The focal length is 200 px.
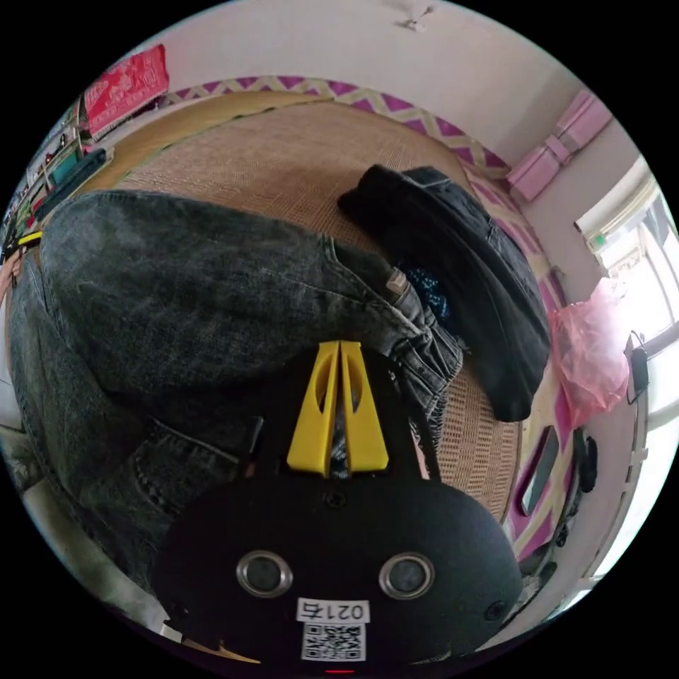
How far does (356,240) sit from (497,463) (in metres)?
0.391

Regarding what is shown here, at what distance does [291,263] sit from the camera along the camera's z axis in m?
0.177

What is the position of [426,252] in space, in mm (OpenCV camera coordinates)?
(99, -107, 211)

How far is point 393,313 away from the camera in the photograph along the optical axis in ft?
0.578

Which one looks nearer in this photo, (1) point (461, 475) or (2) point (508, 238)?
(1) point (461, 475)

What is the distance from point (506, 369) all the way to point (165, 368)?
15.04 inches

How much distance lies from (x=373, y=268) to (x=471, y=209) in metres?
0.256

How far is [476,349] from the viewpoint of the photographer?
8.99 inches

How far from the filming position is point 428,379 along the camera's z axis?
0.607ft

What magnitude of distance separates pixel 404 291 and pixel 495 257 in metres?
0.143

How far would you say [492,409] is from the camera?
0.242 meters

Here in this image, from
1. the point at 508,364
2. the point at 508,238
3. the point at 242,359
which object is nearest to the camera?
the point at 242,359

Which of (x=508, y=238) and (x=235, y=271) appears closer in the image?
(x=235, y=271)

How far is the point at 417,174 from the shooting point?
239mm

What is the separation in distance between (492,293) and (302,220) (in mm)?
261

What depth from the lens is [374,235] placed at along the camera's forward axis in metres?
0.253

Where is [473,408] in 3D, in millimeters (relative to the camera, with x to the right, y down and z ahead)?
(181, 89, 233)

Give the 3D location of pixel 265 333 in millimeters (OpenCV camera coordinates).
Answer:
(-63, -8, 157)

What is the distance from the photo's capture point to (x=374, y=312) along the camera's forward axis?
18.0 cm

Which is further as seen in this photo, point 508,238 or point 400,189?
point 508,238

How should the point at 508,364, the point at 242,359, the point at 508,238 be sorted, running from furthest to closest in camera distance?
the point at 508,238 > the point at 508,364 > the point at 242,359

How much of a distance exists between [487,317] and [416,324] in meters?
0.106

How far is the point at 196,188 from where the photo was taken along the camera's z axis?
221mm
